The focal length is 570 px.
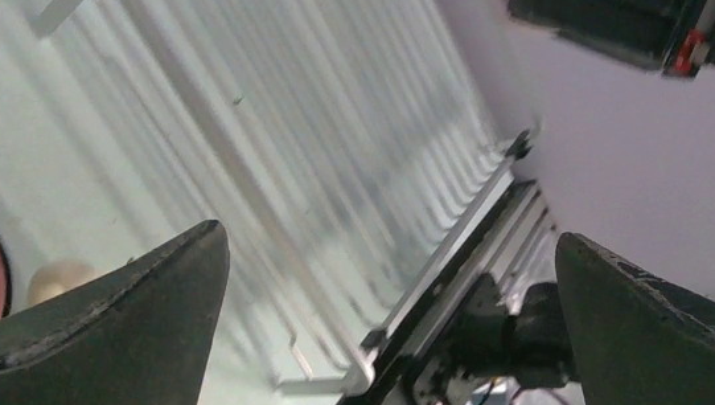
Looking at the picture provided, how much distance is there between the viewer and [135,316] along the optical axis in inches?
3.98

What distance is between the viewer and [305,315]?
1.516 ft

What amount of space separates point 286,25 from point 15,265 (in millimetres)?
299

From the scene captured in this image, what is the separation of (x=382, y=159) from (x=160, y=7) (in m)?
0.250

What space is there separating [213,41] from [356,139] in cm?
16.5

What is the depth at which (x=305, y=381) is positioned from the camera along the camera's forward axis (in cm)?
43.7

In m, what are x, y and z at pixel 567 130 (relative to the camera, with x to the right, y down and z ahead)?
(0.288, -0.099, 0.755)

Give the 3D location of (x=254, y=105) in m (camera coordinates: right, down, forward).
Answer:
(-0.084, -0.081, 0.473)

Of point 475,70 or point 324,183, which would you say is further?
point 475,70

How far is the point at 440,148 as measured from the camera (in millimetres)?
659

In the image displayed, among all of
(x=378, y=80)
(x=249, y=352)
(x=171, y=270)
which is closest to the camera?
(x=171, y=270)

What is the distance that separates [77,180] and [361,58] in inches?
12.50

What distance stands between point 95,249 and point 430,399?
333mm

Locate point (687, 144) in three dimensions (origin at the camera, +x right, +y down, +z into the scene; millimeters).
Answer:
(414, -72, 679)

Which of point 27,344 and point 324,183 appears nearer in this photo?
point 27,344

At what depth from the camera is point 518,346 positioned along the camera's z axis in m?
0.517

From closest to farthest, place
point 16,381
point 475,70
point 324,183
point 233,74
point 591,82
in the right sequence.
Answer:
point 16,381 → point 233,74 → point 324,183 → point 591,82 → point 475,70

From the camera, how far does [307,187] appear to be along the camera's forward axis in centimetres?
49.7

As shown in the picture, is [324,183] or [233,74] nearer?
[233,74]

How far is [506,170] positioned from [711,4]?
494 mm

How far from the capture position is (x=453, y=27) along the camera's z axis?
0.738 metres

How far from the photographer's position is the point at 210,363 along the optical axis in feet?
1.314

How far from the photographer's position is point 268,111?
1.583ft
